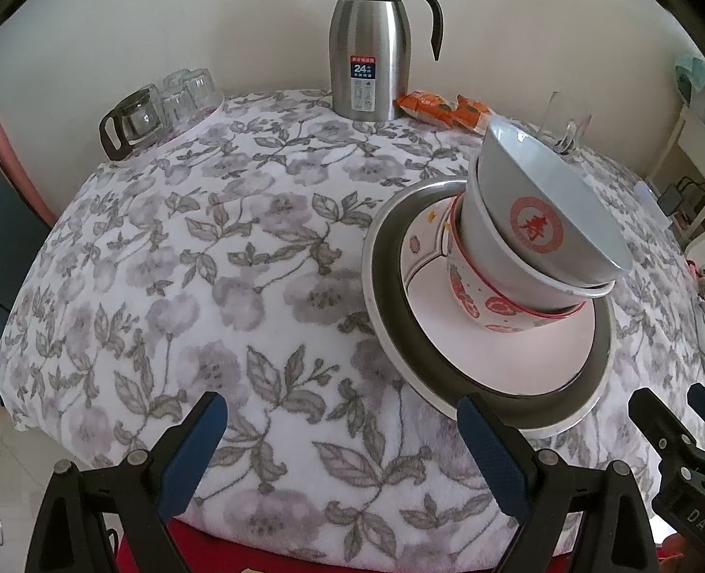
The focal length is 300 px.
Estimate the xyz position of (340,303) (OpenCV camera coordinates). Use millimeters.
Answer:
(-10, 15, 262)

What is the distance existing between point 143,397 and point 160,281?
0.126 m

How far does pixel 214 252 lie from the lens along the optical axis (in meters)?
0.293

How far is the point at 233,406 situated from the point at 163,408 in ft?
0.232

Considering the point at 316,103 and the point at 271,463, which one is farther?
the point at 316,103

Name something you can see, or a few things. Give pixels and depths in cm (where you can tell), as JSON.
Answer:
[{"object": "small glass pot", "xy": [157, 114]}, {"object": "pink plate", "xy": [511, 358], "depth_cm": 17.9}, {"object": "wide metal dish", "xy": [384, 318], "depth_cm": 18.7}]

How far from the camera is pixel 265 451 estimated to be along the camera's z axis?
0.195 meters

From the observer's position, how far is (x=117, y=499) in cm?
4.1

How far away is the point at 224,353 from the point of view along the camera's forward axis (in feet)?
0.774

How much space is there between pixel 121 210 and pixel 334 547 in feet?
1.644

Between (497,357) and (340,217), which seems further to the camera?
(340,217)

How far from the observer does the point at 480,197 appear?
5.67 inches

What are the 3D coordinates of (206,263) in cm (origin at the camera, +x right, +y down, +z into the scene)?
(-15.2, -2.7, 28.6)

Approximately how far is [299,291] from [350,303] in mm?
48

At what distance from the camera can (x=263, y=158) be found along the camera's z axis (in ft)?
1.249

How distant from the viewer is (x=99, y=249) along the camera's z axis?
306mm

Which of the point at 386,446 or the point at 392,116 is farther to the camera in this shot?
the point at 392,116

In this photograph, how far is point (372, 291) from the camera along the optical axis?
0.196 meters
